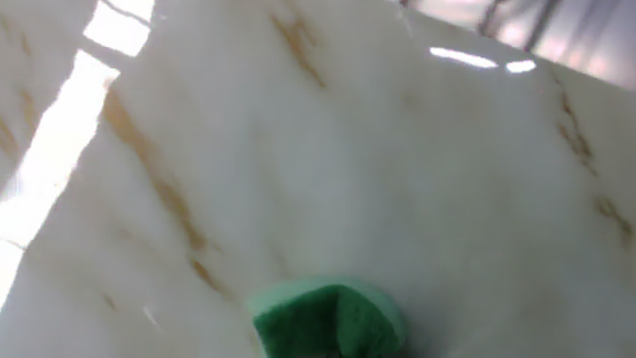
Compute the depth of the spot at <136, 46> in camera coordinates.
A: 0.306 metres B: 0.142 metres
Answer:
A
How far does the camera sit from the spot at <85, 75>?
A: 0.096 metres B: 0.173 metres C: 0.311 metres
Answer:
C
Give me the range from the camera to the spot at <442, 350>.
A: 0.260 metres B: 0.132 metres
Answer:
A
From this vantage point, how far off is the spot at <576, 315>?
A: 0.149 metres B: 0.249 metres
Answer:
B
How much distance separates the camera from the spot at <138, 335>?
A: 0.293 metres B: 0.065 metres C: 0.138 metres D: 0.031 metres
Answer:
A
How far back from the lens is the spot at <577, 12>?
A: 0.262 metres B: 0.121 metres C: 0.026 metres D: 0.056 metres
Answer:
A
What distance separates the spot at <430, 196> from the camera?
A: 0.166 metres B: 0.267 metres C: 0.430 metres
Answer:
B
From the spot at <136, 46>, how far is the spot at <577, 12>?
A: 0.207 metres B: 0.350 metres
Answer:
A
